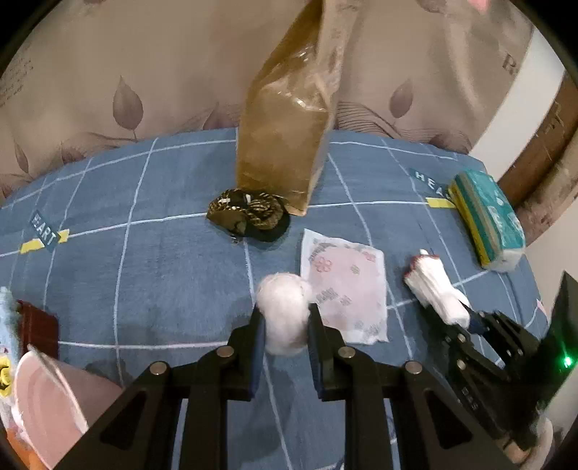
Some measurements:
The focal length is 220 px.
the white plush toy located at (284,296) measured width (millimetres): 24
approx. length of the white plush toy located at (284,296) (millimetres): 47
